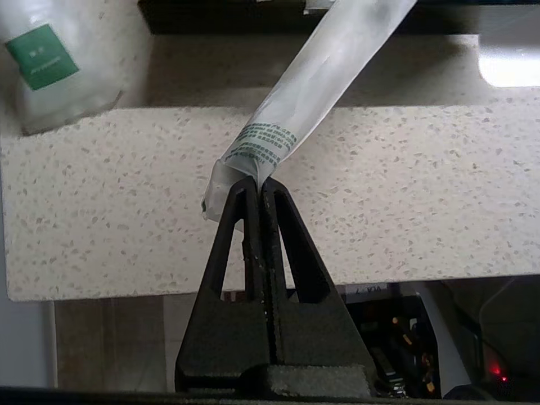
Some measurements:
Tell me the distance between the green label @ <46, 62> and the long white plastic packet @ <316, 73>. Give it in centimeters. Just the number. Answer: 15.1
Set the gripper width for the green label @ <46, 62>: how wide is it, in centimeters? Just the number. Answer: 2.7
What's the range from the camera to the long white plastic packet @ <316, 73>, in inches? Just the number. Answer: 5.5
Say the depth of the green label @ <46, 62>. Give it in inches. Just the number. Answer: 8.0
